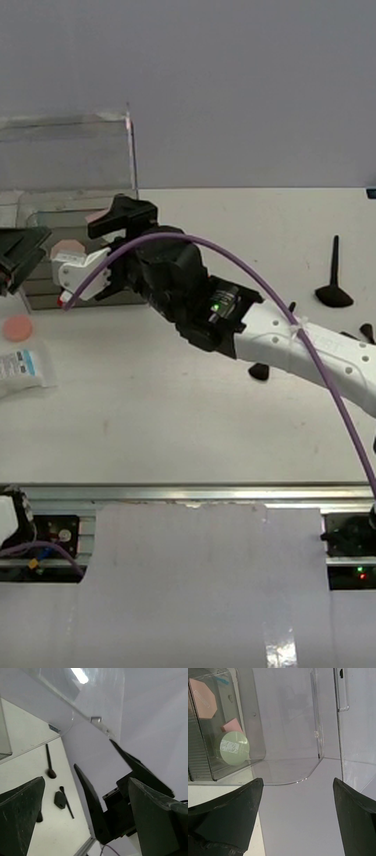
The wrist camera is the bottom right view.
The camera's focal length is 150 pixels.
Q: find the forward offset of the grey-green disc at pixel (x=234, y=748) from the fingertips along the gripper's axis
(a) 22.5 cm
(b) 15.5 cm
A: b
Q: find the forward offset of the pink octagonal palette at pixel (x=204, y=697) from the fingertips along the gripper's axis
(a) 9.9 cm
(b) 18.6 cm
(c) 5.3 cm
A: b
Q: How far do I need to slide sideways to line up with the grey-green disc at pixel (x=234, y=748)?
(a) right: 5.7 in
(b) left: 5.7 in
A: b
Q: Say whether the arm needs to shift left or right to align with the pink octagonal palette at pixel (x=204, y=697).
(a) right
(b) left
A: b
